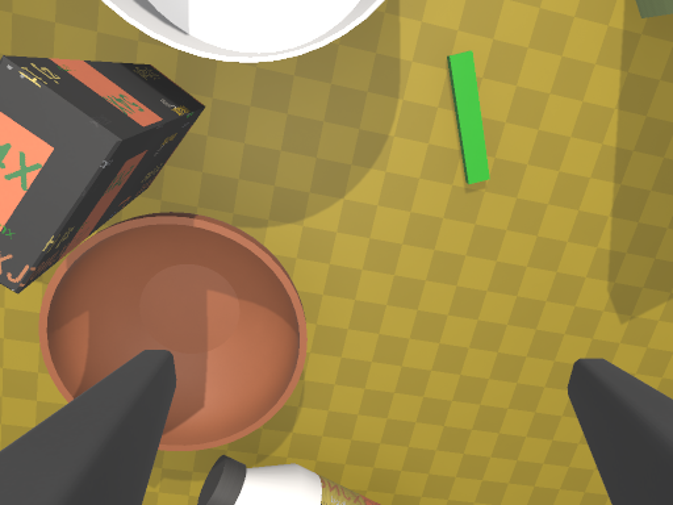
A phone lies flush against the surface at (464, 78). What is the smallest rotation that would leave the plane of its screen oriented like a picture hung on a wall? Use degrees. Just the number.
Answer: 90
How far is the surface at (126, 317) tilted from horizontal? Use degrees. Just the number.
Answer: 24
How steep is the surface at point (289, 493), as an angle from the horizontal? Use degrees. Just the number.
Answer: 68
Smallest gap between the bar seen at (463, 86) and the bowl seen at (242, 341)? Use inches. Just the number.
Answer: 4.0
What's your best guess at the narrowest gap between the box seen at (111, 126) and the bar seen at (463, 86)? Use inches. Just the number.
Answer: 4.6
